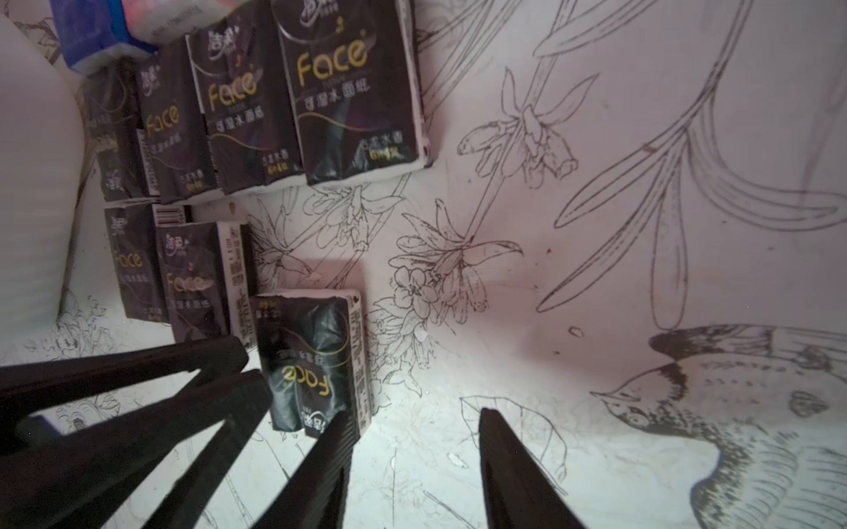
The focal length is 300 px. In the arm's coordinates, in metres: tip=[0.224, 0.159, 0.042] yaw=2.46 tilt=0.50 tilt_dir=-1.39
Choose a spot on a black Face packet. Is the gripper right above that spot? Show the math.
Black Face packet: pixel (351, 70)
Where the gripper would land: (450, 373)
Error right in the image: about -0.029 m
Error up in the image: about 0.108 m
Image right, in the arm's axes = (cos(yaw), sin(yaw)) = (cos(2.46), sin(2.46)) = (-0.777, 0.630)
Image up, in the arm's axes = (-sin(yaw), cos(yaw)) = (-0.630, -0.777)
Move = error right * image right + error up * image up = -0.029 * (-0.777, 0.630) + 0.108 * (-0.630, -0.777) = (-0.046, -0.102) m
Target = tip + move = (0.224, 0.159) + (-0.046, -0.102) = (0.178, 0.057) m
Length of the move = sqrt((-0.046)^2 + (-0.102)^2) = 0.112 m
Lined up (within 0.02 m)? 0.112 >= 0.02, so no
